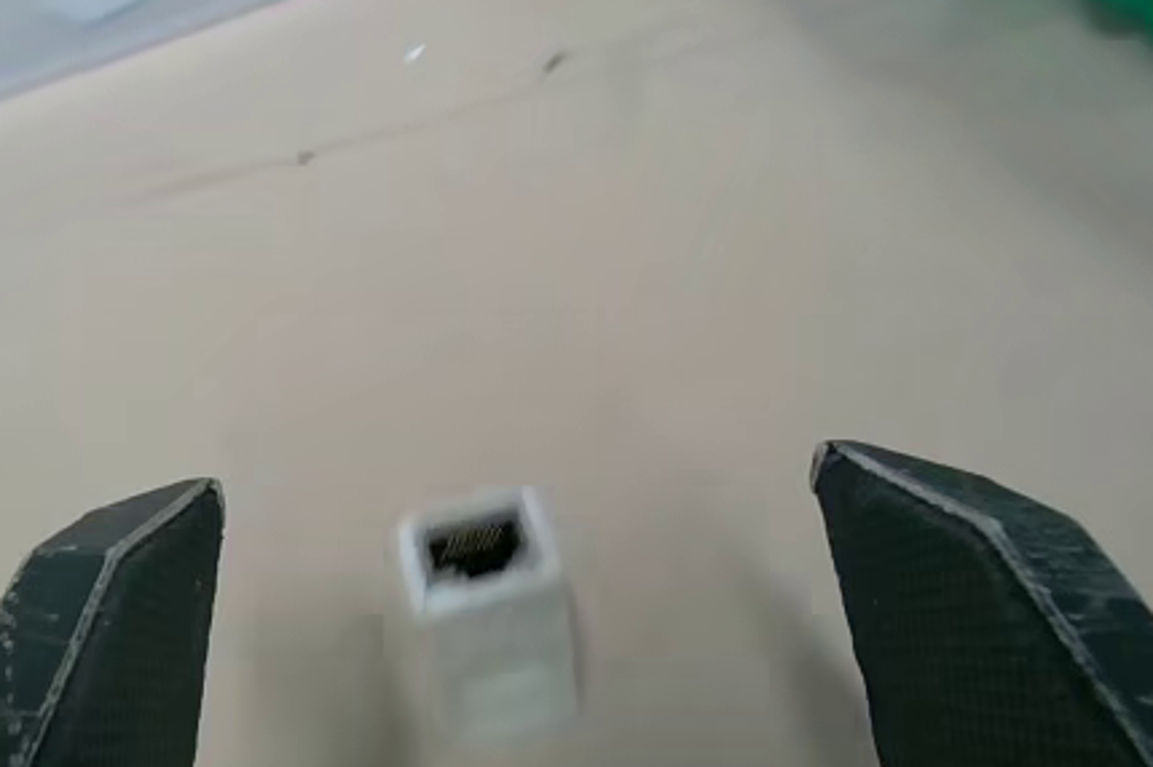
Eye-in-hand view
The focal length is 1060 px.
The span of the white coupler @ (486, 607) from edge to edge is 0.7 in.
